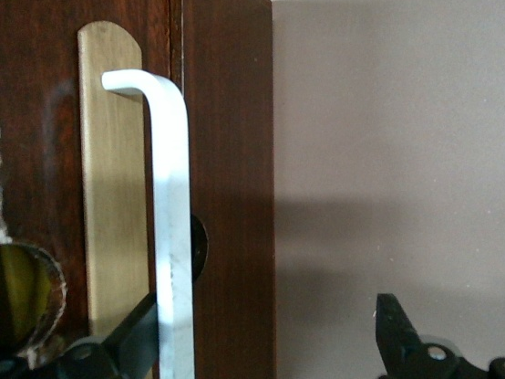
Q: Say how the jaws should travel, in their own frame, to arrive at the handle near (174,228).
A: 3.3 cm to the left, 4.7 cm up and 3.1 cm back
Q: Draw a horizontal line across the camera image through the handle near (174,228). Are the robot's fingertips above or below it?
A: below
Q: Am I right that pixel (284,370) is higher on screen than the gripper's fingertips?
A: no
